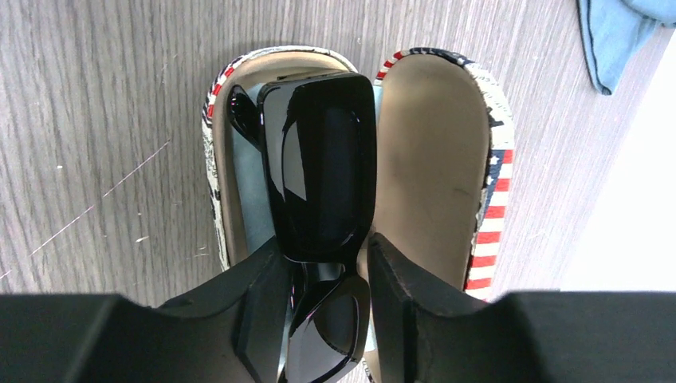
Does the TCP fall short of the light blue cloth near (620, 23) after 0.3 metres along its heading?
no
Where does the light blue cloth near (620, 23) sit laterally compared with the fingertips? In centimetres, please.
right by 23.4 centimetres
